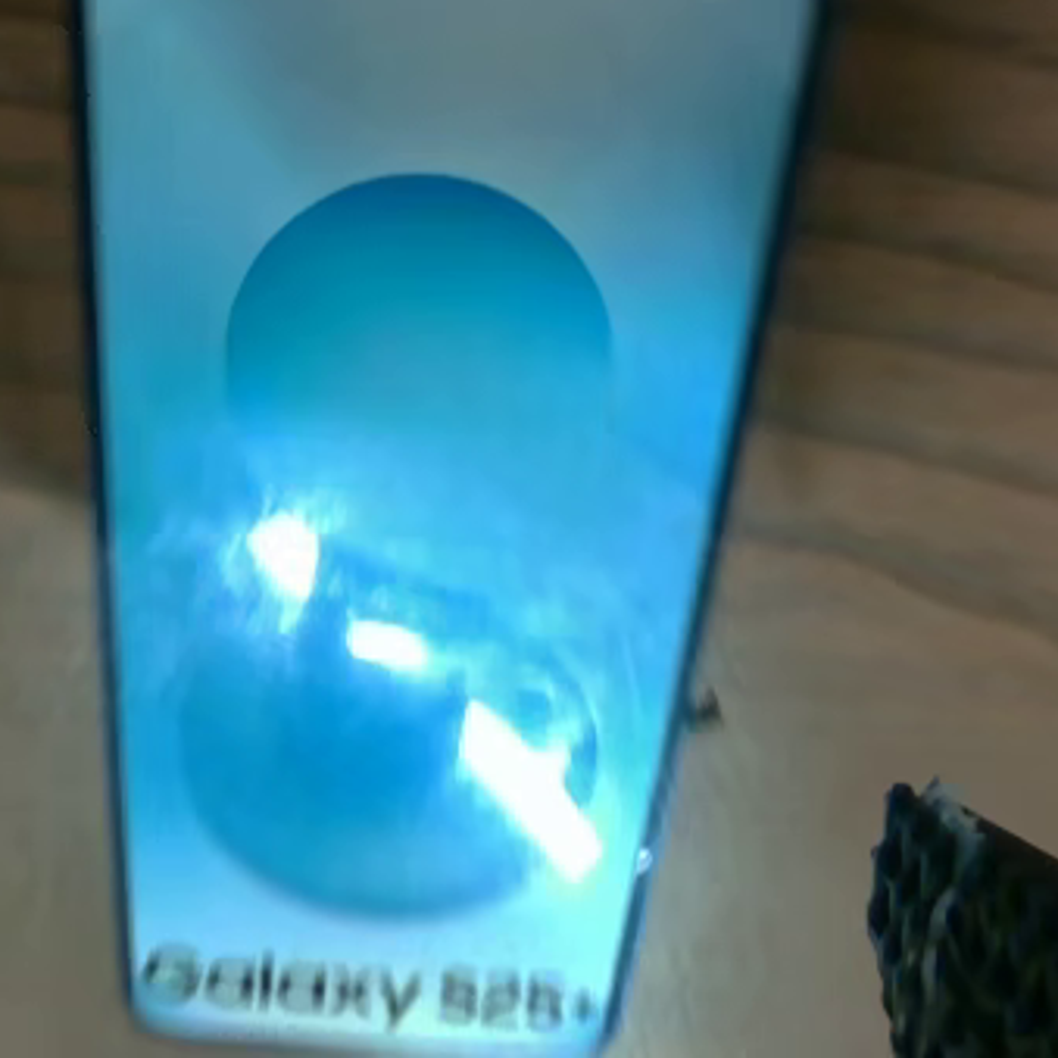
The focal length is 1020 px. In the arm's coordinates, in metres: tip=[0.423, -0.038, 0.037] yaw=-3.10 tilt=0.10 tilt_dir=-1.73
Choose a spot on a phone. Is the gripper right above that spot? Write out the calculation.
Phone: at (441, 135)
Going straight down, the gripper lands at: (392, 666)
Offset right in the picture: about 0.005 m
Offset up in the picture: about 0.063 m
Picture right, in the arm's axes = (cos(yaw), sin(yaw)) = (cos(-3.10), sin(-3.10)) = (-0.999, -0.042)
Picture up, in the arm's axes = (-sin(yaw), cos(yaw)) = (0.042, -0.999)
Move = offset right * picture right + offset up * picture up = 0.005 * (-0.999, -0.042) + 0.063 * (0.042, -0.999) = (-0.002, -0.063) m
Target = tip + move = (0.423, -0.038) + (-0.002, -0.063) = (0.421, -0.101) m
Length of the move = sqrt((-0.002)^2 + (-0.063)^2) = 0.063 m
Lined up (within 0.02 m)? 0.063 >= 0.02, so no
